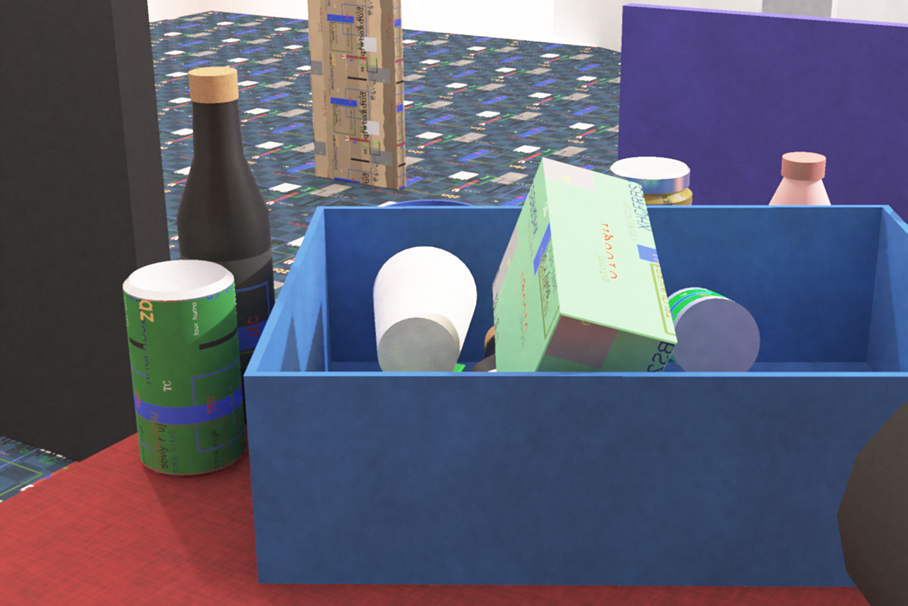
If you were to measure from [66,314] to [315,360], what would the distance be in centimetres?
132.3

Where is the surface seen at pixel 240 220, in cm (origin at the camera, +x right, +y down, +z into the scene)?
(-13.6, -5.2, 85.9)

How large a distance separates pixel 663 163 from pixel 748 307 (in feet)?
0.409

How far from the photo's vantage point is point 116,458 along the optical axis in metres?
0.861

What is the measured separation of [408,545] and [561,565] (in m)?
0.081

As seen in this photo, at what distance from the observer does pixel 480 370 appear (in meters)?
0.839

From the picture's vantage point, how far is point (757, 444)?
68.3cm

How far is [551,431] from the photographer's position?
2.243 ft

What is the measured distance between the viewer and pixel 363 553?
71.2 cm

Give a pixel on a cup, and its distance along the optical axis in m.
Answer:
(422, 310), 0.851 m

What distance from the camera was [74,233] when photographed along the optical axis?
2.058 m

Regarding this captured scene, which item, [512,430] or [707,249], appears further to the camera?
[707,249]

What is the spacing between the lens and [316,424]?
0.686 meters

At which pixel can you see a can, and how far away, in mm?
(185, 367), 805 mm

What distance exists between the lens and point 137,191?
197.5cm

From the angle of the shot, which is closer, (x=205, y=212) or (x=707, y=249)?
(x=205, y=212)

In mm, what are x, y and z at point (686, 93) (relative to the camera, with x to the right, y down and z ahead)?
(240, -217, 1401)
